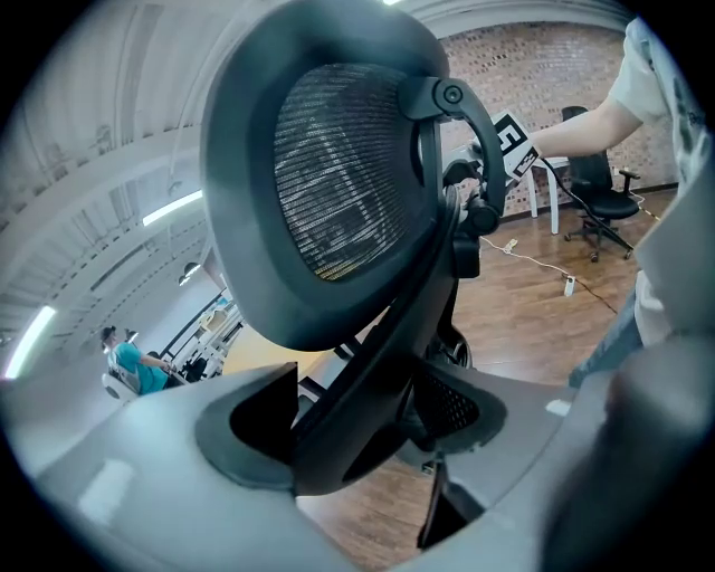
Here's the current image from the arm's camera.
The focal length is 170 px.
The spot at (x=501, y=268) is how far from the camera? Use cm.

131.8 cm.

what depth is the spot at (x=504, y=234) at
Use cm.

160.8 cm.

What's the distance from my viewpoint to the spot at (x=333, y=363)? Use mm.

1452 mm.

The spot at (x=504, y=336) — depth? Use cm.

90.0 cm.

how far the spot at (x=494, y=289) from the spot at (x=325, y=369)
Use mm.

1658 mm.

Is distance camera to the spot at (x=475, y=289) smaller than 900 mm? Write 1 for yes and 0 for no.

0

